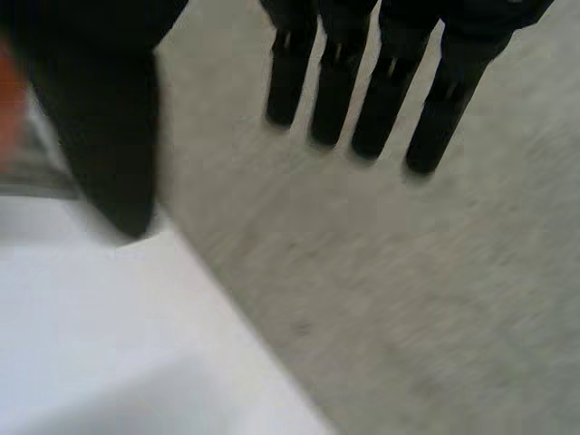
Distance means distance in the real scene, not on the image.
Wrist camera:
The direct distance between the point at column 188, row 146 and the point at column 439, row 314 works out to 0.542 meters.
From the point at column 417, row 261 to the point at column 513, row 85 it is 0.299 meters.
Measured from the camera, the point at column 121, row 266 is 0.473 meters away.
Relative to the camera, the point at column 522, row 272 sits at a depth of 0.501 meters.
